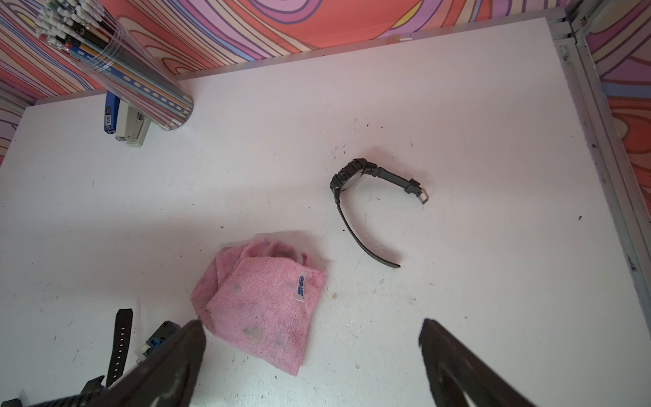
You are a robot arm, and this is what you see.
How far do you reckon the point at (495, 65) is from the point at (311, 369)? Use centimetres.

47.7 centimetres

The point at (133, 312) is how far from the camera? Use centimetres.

The camera is 36.1 centimetres from the point at (133, 312).

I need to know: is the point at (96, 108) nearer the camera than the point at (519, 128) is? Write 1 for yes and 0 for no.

0

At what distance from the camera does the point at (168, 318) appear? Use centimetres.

The camera is 34.6 centimetres from the point at (168, 318).

